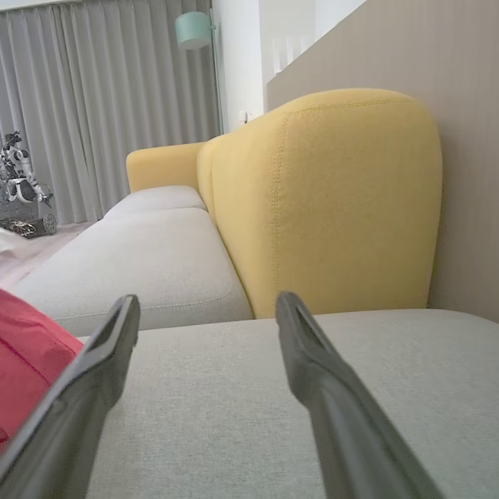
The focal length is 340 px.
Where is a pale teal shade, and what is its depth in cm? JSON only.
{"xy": [194, 28], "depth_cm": 277.4}
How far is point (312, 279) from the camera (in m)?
0.58
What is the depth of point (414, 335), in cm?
40.3
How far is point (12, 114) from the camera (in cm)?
340.8
